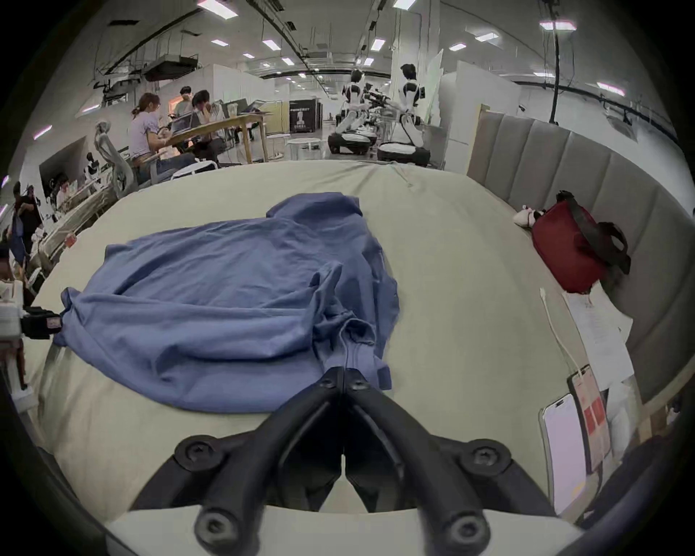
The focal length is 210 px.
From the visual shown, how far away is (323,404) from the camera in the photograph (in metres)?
0.08

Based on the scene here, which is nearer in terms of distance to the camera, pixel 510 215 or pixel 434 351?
pixel 434 351

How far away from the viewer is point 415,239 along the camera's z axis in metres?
0.34

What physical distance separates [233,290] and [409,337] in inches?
8.24

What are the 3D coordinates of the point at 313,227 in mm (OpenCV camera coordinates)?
(-54, -81, 316)

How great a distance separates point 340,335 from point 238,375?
0.10m

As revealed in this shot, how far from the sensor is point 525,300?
0.24m

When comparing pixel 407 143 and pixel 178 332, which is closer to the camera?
pixel 178 332

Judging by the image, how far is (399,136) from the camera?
2672mm

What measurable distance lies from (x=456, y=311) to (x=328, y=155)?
347.2cm

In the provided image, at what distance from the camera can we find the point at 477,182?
2.340ft

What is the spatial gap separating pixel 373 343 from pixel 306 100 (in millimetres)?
7499

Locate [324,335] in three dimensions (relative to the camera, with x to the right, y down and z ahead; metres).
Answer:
(-0.021, 0.052, 0.183)

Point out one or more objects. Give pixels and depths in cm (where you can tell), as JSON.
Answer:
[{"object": "dark red bag", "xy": [567, 251]}, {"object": "small pale soft toy", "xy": [524, 218], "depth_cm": 41.6}, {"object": "grey padded headboard", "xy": [563, 166]}, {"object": "phone", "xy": [563, 450]}, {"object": "white cable", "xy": [551, 323]}]

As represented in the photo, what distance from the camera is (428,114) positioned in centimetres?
225.4

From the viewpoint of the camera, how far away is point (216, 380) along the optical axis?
0.15 metres

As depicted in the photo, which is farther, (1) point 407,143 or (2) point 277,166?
(1) point 407,143

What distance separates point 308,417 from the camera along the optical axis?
67 millimetres
